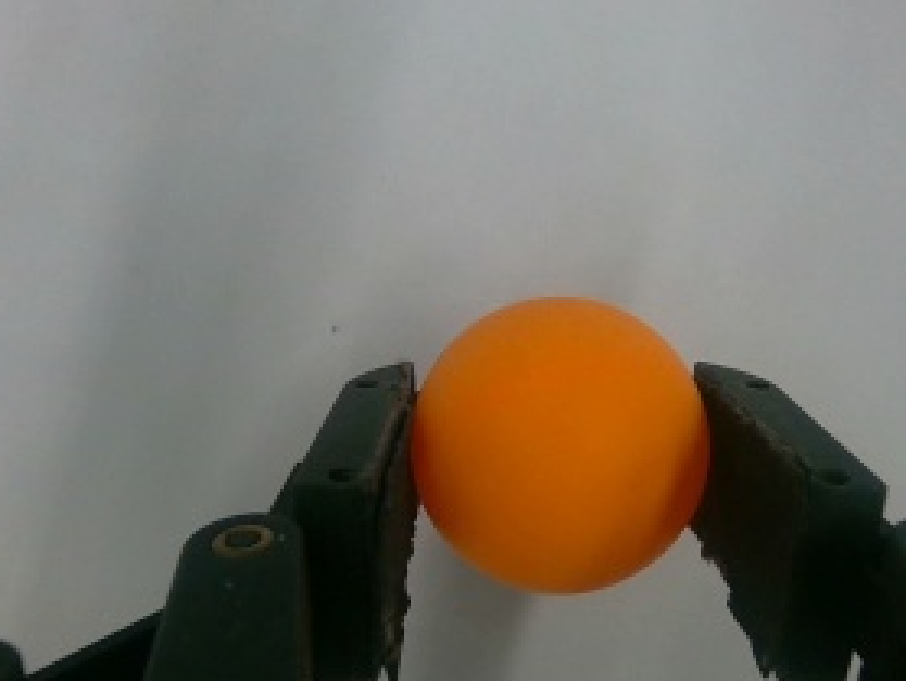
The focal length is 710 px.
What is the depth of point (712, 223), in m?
0.15
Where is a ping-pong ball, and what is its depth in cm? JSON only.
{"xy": [562, 421], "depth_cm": 7.6}
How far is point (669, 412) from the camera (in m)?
0.08
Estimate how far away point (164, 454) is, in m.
0.15
